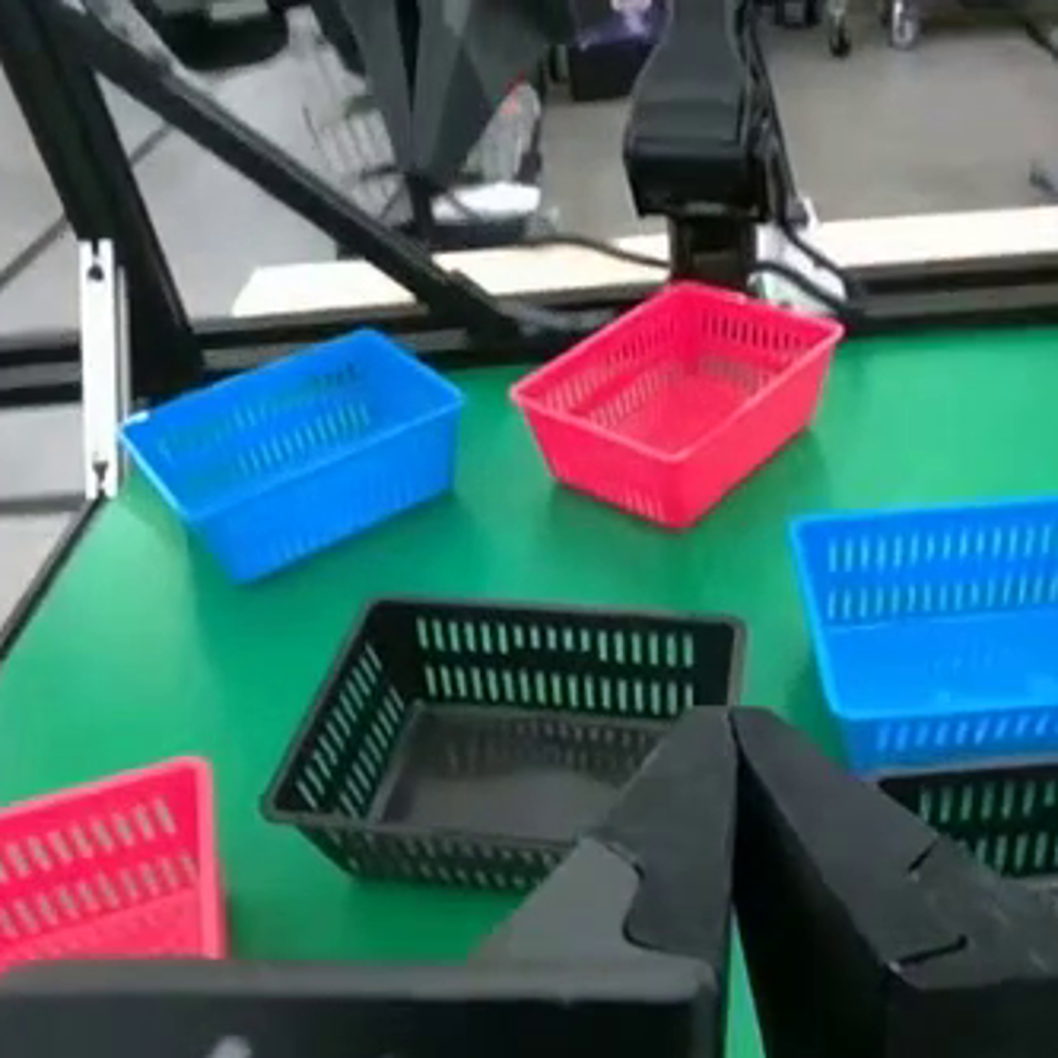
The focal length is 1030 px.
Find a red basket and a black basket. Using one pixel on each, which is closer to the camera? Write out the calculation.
Red basket: at (671, 401), depth: about 60.0 cm
Black basket: at (497, 710), depth: about 42.9 cm
Depths: 42.9 < 60.0
Closer to the camera: black basket
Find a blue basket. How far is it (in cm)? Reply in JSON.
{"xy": [1024, 630], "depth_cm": 43.6}
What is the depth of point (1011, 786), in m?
0.33
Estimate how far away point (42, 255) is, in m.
3.26
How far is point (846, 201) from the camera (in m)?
2.85
